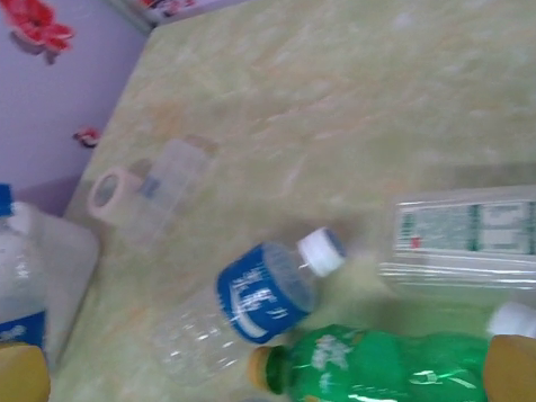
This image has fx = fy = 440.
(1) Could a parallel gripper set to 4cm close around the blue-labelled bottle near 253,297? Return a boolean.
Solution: False
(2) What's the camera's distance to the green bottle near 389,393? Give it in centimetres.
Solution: 22.1
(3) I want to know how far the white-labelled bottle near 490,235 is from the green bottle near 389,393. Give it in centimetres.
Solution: 9.5
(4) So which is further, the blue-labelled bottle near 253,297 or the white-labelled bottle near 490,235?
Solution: blue-labelled bottle
